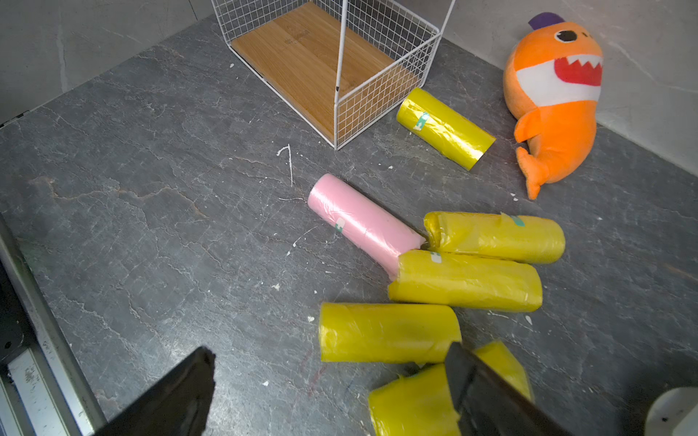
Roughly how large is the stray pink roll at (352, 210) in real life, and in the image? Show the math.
Physical size ≈ 12.3 cm
Edge pixels: (318, 181), (402, 253)
Size in the image = √((402 − 318)² + (253 − 181)²) = 111 px
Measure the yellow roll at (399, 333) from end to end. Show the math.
Physical size ≈ 13.2 cm
Edge pixels: (319, 332), (460, 334)
Size in the image = √((460 − 319)² + (334 − 332)²) = 141 px
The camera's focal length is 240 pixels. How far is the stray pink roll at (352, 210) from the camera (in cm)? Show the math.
Distance from the camera = focal length × physical size ÷ size in the image = 240 × 12.3 ÷ 111 = 26.6 cm
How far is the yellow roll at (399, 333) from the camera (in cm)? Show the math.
Distance from the camera = focal length × physical size ÷ size in the image = 240 × 13.2 ÷ 141 = 22.5 cm
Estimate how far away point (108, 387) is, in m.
0.24
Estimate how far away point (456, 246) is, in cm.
25.7
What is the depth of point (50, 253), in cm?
29.5
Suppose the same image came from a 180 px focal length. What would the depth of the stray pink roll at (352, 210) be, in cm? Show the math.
Distance from the camera = focal length × physical size ÷ size in the image = 180 × 12.3 ÷ 111 = 19.9 cm
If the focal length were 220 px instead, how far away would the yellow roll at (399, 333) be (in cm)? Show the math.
Distance from the camera = focal length × physical size ÷ size in the image = 220 × 13.2 ÷ 141 = 20.6 cm
